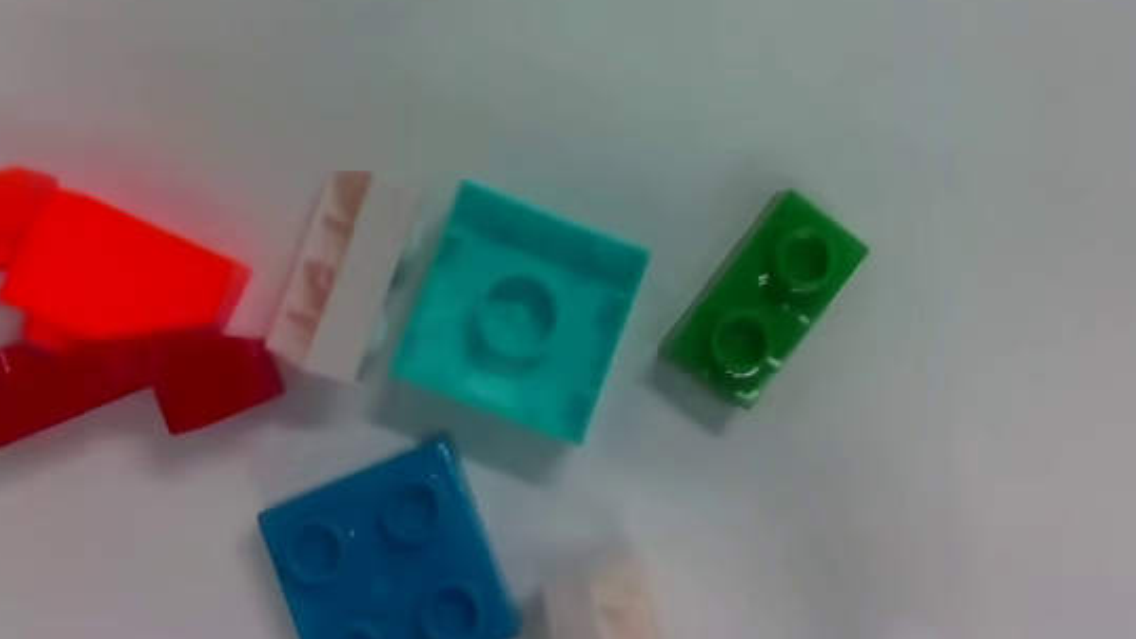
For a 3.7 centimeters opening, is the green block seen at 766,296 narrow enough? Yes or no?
yes
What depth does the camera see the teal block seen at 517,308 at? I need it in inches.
7.8 inches
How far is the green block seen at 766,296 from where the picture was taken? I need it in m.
0.198 meters
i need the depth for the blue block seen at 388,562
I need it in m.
0.194 meters
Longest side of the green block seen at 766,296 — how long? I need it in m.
0.033 meters
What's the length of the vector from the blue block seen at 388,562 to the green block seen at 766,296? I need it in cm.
7.0 centimeters
